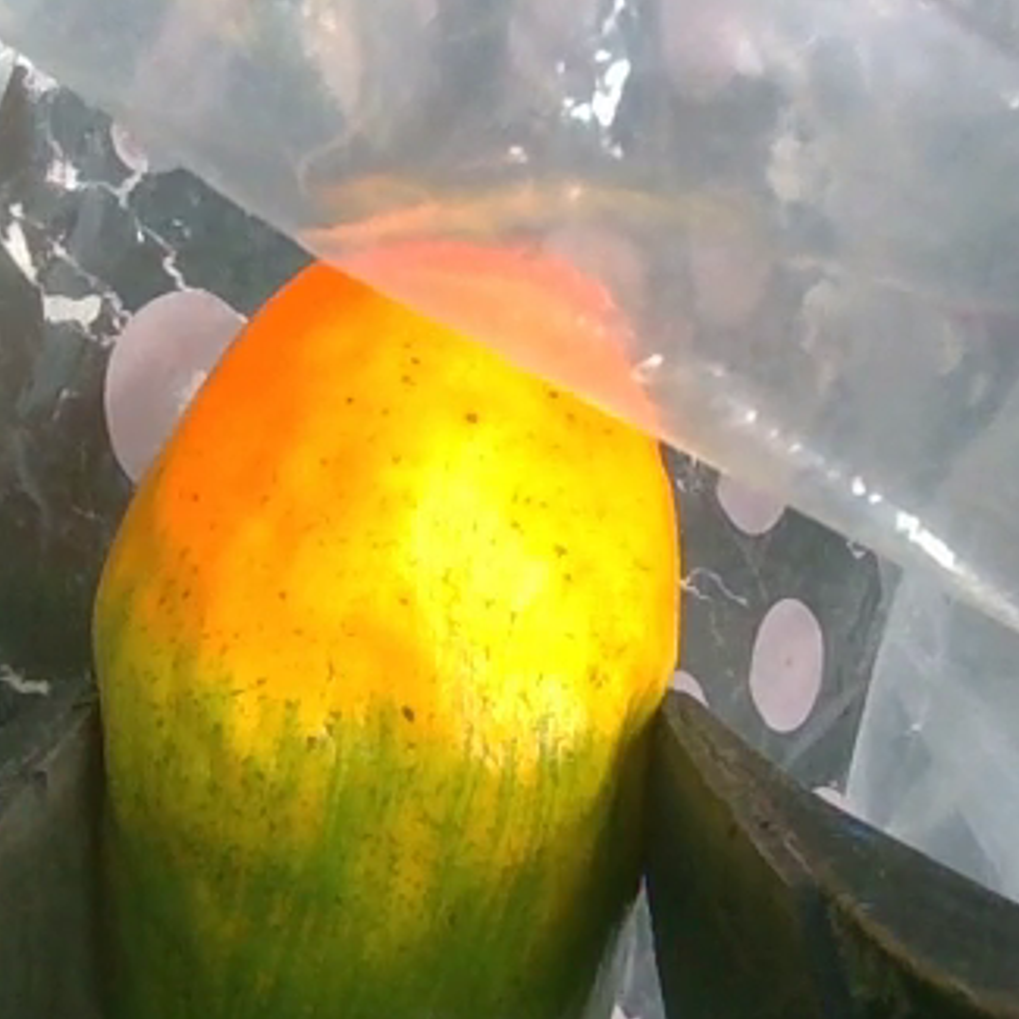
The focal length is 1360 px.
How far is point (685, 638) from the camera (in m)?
0.252
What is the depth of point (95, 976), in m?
0.127
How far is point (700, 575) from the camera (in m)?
0.254
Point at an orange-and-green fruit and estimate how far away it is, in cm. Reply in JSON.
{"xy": [380, 628], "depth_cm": 11.4}
